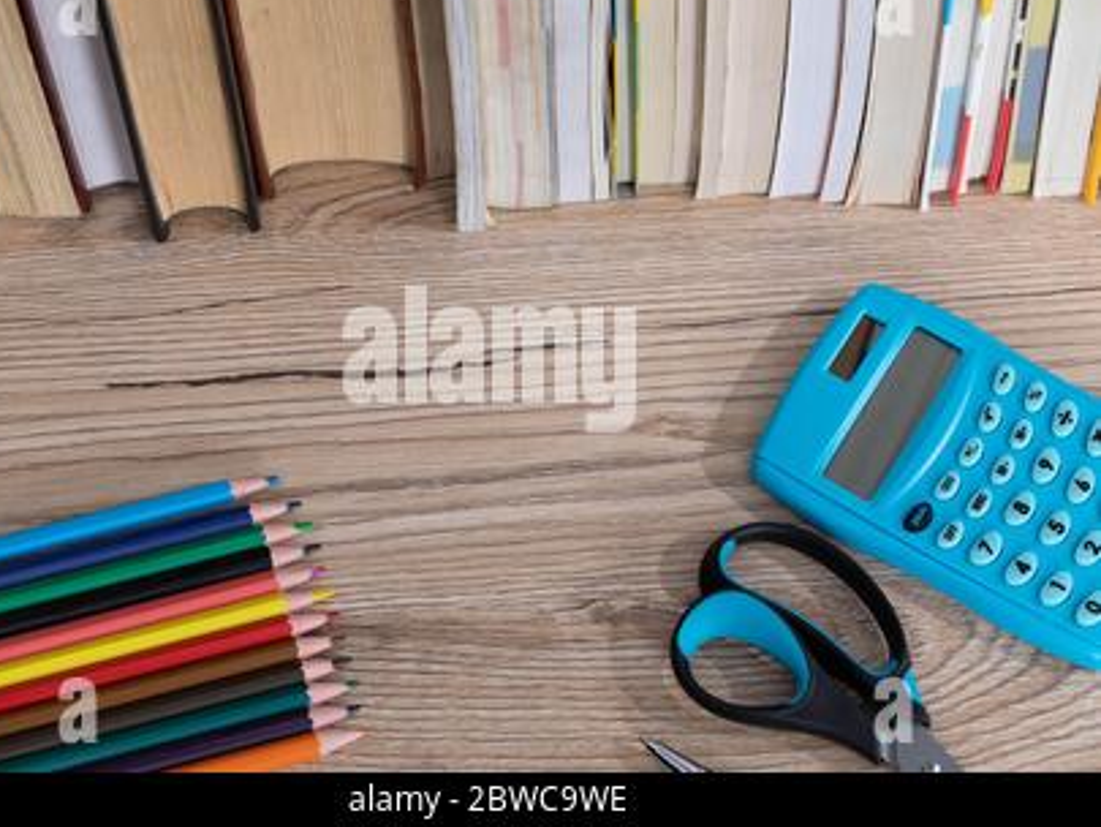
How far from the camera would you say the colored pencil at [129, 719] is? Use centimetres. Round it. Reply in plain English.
The estimated depth of the colored pencil at [129, 719] from the camera is 61 centimetres.

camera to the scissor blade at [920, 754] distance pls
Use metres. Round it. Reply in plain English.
The z-distance from the camera to the scissor blade at [920, 754] is 0.60 metres.

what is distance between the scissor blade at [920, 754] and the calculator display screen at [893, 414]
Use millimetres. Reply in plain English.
From the scissor blade at [920, 754] to the calculator display screen at [893, 414] it is 98 millimetres.

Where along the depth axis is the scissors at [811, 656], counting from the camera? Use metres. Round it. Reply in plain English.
From where the picture was taken, the scissors at [811, 656] is about 0.61 metres away.

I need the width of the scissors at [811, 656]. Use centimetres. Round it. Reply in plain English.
The scissors at [811, 656] has a width of 7 centimetres.

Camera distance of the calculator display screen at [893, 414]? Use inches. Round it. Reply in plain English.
Measured from the camera, the calculator display screen at [893, 414] is 26 inches away.

